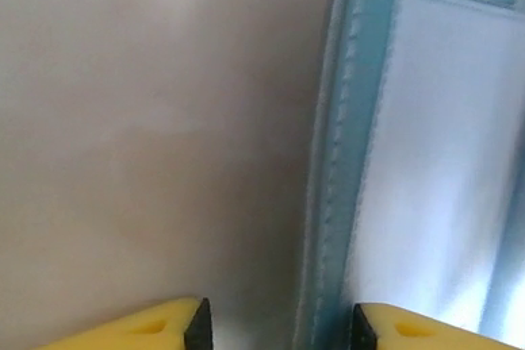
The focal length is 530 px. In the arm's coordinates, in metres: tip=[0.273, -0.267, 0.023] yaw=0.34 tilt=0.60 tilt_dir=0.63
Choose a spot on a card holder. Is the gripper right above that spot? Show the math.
Card holder: pixel (463, 142)
Spot straight below the gripper: (282, 326)
Error right in the picture ≈ 0.044 m
Error up in the picture ≈ 0.027 m
Picture right, in the arm's axes = (cos(yaw), sin(yaw)) = (cos(0.34), sin(0.34)) = (0.943, 0.333)
Picture up, in the arm's axes = (-sin(yaw), cos(yaw)) = (-0.333, 0.943)
Move = error right * picture right + error up * picture up = 0.044 * (0.943, 0.333) + 0.027 * (-0.333, 0.943) = (0.033, 0.040) m
New position = tip + move = (0.273, -0.267) + (0.033, 0.040) = (0.306, -0.227) m
Distance to move = sqrt(0.033^2 + 0.040^2) = 0.052 m
Lined up (within 0.02 m)? 0.052 >= 0.02, so no
